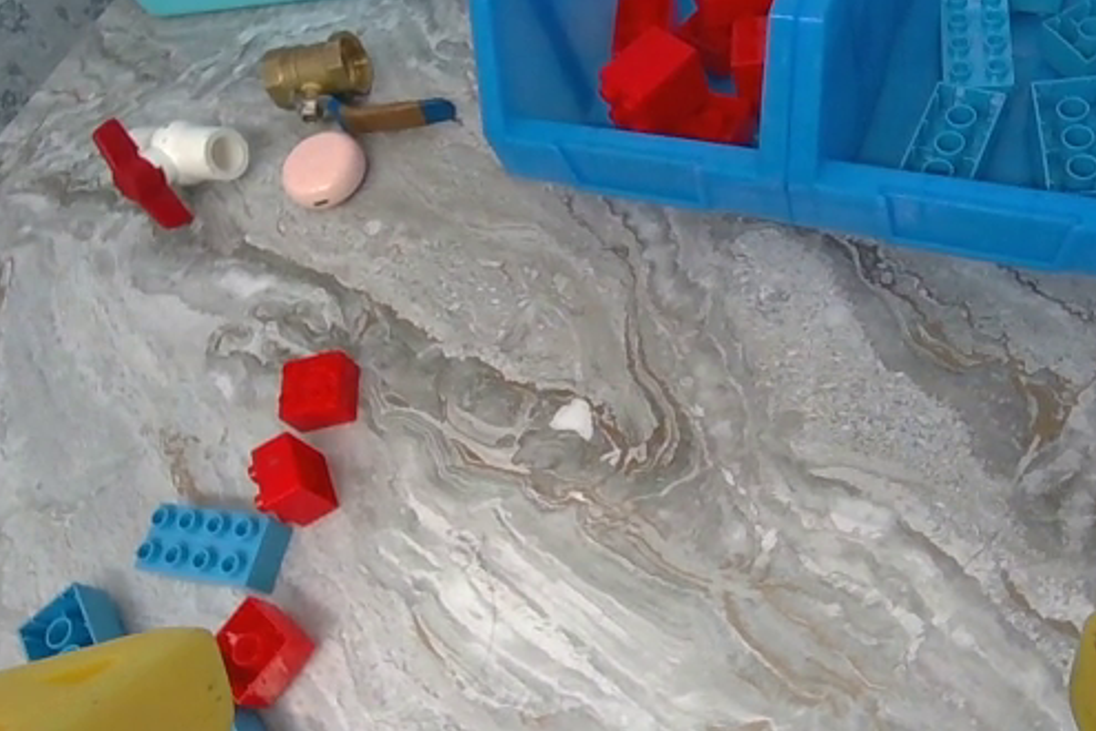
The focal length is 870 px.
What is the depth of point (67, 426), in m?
0.473
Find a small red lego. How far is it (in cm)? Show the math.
Position in the image: (266, 647)
Opposite edges: (224, 627), (288, 681)
Span in pixels = √((288 − 224)² + (681 − 627)²) = 84 px
Actual span ≈ 3.6 cm
Distance from the camera = focal length × actual span / span in pixels = 870 × 3.6 / 84 = 37.3 cm
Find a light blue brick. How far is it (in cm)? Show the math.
Position in the image: (231, 548)
Opposite edges: (208, 581), (219, 511)
Span in pixels = √((219 − 208)² + (581 − 511)²) = 71 px
Actual span ≈ 3.1 cm
Distance from the camera = focal length × actual span / span in pixels = 870 × 3.1 / 71 = 38.0 cm
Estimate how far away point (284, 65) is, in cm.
52.2
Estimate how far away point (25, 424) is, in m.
0.482
